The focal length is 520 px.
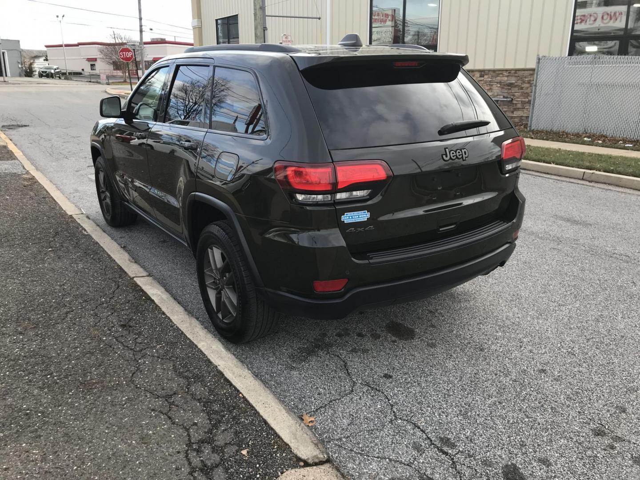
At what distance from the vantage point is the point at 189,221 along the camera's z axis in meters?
3.54

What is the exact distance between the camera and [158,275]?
4.50 m

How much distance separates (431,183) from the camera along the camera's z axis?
282 centimetres

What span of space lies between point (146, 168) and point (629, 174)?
735cm

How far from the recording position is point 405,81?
297 cm

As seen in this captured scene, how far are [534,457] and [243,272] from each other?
1.74 metres

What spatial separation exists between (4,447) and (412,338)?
2.33 meters

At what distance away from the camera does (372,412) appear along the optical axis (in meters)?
2.69

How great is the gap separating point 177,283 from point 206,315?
68 centimetres

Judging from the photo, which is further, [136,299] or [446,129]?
[136,299]

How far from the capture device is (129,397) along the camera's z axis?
2770 millimetres

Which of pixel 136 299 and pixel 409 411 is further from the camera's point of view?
pixel 136 299

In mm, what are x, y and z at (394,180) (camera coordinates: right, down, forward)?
(387, -307, 2678)

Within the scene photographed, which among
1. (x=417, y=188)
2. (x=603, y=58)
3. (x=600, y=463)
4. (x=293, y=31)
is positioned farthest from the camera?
(x=293, y=31)

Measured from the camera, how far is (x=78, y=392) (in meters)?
2.81

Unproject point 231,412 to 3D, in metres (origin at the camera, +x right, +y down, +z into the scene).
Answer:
(-0.45, 0.88, 2.65)

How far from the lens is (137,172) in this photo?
14.8 ft

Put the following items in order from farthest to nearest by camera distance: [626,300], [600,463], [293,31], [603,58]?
[293,31]
[603,58]
[626,300]
[600,463]

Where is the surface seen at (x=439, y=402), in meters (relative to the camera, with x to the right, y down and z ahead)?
(0.64, 0.87, 2.77)

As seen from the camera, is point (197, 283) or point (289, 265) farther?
point (197, 283)

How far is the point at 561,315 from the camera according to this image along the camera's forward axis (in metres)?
3.71

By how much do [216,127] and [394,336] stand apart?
5.85ft

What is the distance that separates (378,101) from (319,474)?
1901mm
